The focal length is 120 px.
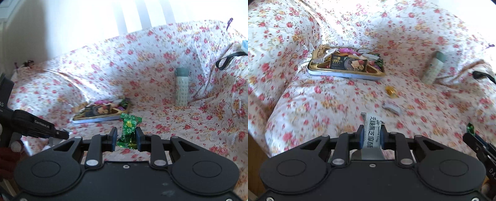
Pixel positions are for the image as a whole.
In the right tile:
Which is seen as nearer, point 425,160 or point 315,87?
point 425,160

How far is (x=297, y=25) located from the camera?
10.93 inches

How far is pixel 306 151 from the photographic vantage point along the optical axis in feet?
0.205

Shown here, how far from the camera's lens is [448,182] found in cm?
3.7

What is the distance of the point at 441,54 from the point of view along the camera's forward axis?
18.41 inches

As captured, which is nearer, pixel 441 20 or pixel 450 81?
pixel 441 20

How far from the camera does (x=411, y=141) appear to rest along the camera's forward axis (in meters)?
0.092

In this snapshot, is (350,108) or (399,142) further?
(350,108)

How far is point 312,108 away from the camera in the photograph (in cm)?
29.2

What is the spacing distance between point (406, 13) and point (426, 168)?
496 mm

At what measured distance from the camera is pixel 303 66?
0.414 meters

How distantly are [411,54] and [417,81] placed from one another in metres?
0.145

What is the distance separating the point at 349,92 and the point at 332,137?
0.164 meters

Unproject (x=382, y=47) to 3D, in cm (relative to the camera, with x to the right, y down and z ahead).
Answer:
(4.6, -25.6, 51.8)

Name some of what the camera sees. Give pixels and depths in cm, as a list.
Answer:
- pale green flask [433,68]: 50.5 cm
- white hawthorn packet [392,108]: 35.6 cm
- grey black sesame crisp packet [373,136]: 12.2 cm
- gold-lined tray [347,75]: 40.3 cm
- gold candy [391,91]: 40.4 cm

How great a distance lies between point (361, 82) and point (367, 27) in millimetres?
245

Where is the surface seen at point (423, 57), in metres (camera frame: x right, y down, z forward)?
(0.268, -0.230, 0.546)

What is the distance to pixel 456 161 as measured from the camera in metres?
0.050
